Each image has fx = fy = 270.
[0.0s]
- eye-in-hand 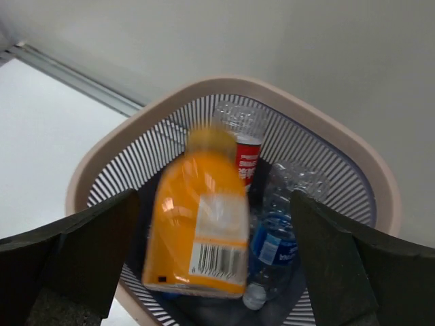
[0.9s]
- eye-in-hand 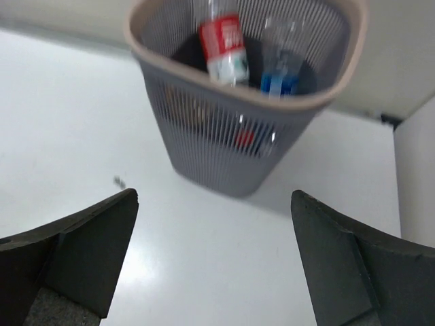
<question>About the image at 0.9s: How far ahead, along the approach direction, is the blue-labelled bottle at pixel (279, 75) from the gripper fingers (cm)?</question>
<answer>27.8 centimeters forward.</answer>
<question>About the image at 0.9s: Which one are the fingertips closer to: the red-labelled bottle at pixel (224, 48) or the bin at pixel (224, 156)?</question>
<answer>Closest is the bin.</answer>
